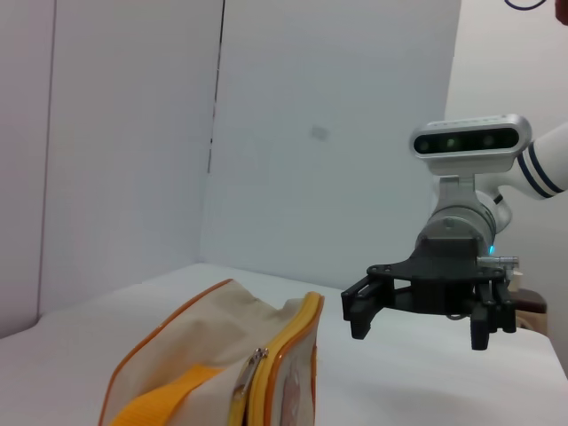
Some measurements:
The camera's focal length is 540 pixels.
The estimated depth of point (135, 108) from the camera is 0.714 m.
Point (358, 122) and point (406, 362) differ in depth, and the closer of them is point (406, 362).
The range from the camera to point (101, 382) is 0.478 m.
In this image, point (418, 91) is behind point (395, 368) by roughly 0.234 m.
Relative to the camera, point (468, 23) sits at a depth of 1.541 m.
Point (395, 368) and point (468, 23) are 1.266 m apart.
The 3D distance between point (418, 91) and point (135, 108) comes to 0.410 m.
